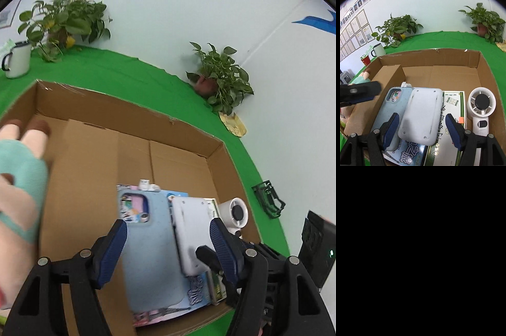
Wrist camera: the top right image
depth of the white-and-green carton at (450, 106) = 6.1 inches
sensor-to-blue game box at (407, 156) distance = 4.1 inches
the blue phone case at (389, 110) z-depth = 6.7 inches
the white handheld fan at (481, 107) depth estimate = 4.7 inches
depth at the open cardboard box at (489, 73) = 6.4 inches
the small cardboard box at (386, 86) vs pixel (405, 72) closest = the small cardboard box at (386, 86)
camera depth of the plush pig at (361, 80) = 8.7 inches
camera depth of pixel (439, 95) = 6.1 inches
